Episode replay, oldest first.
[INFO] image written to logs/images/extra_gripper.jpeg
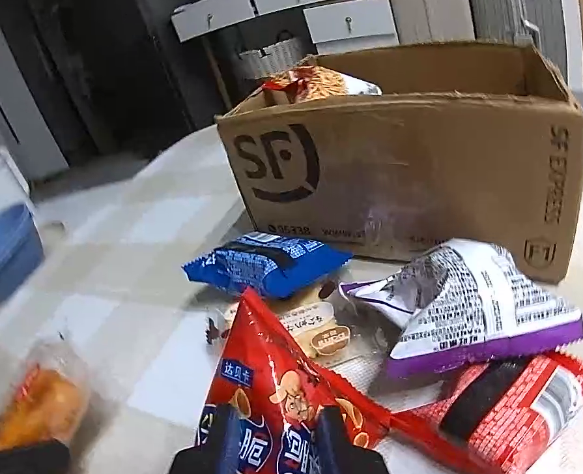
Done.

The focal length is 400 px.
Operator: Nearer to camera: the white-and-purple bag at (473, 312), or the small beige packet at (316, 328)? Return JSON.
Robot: {"value": "white-and-purple bag"}
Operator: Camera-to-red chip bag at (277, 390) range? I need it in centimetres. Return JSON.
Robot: {"value_cm": 11.2}
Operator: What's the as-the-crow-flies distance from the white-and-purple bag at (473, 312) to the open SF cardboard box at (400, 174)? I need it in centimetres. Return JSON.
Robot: {"value_cm": 8.9}
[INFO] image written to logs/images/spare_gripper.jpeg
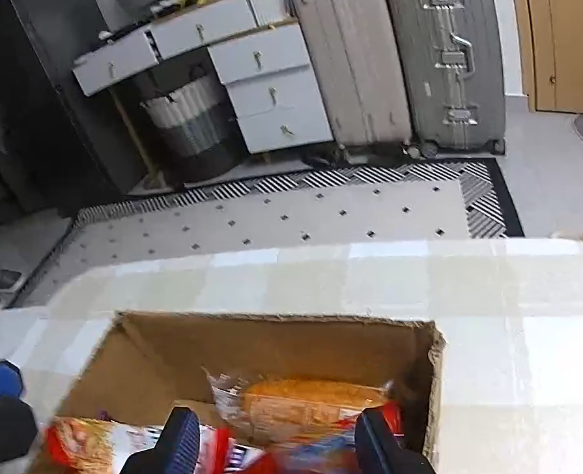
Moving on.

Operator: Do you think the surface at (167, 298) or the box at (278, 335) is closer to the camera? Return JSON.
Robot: {"value": "box at (278, 335)"}
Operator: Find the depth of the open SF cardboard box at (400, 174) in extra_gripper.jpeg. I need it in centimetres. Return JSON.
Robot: {"value_cm": 20.4}
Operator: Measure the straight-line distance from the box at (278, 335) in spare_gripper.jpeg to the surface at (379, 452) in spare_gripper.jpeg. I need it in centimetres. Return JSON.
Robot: {"value_cm": 11.5}
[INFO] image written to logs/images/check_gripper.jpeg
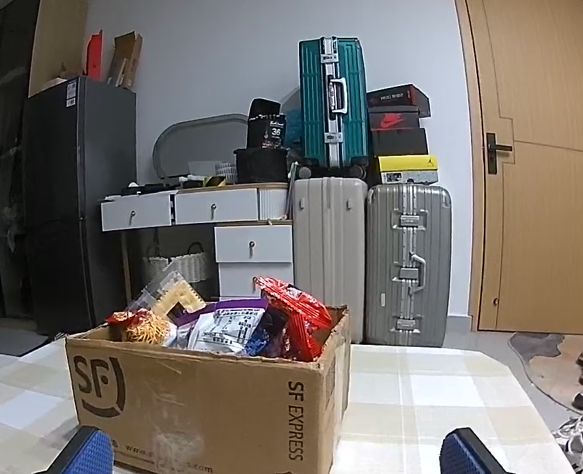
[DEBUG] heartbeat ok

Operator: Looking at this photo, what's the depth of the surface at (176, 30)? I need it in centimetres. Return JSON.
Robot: {"value_cm": 235.9}
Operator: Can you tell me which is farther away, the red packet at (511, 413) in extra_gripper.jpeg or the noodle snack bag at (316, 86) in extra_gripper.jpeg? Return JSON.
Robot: {"value": "noodle snack bag"}
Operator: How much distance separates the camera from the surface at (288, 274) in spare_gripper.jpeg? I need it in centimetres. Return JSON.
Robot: {"value_cm": 39.2}
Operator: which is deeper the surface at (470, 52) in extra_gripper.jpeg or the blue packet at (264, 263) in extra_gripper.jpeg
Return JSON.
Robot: {"value": "surface at (470, 52) in extra_gripper.jpeg"}
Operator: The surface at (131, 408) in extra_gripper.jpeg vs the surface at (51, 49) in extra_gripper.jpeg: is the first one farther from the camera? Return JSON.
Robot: {"value": false}
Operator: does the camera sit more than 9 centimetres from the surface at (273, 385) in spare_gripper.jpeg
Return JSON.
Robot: {"value": true}
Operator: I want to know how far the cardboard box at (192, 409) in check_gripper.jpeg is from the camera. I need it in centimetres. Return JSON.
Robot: {"value_cm": 23.1}
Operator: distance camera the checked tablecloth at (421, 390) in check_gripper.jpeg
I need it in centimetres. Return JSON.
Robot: {"value_cm": 40.4}
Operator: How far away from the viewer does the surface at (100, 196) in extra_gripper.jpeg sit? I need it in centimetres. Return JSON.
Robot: {"value_cm": 83.6}
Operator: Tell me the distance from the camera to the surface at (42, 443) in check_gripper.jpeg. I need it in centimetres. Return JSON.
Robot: {"value_cm": 27.7}
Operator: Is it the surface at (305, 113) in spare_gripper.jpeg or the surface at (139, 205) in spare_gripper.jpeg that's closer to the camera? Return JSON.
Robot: {"value": "surface at (305, 113) in spare_gripper.jpeg"}
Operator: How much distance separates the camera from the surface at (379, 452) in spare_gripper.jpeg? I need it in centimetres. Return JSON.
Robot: {"value_cm": 8.7}
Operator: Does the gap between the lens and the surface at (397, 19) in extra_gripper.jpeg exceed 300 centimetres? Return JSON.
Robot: {"value": false}
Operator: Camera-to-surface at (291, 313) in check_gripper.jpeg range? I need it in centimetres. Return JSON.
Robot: {"value_cm": 28.1}
